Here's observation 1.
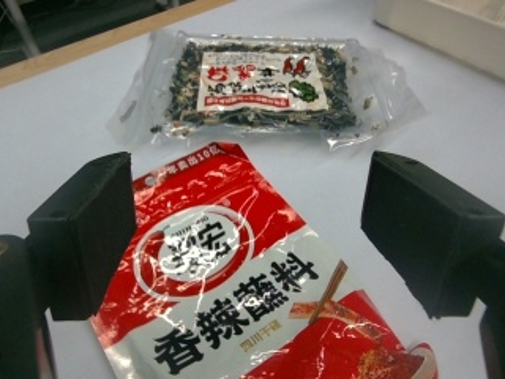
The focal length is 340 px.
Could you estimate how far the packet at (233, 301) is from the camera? 21.1 centimeters
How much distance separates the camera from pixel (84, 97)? 33.5 centimeters
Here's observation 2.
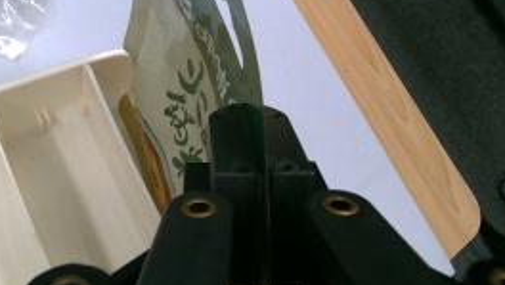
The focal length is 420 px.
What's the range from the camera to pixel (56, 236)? 21.7 centimeters
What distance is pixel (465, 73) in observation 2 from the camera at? 143.5 centimeters
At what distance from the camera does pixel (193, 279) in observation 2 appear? 5.6 centimeters
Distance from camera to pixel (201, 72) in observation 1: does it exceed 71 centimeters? no
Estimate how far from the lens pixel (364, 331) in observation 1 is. 19.3 centimeters
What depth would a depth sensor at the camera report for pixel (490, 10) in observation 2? 157.9 centimeters
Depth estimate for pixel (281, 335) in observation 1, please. 19.2 centimeters
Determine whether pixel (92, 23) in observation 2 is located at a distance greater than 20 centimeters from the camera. yes
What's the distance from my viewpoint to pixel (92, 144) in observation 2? 23.6 centimeters
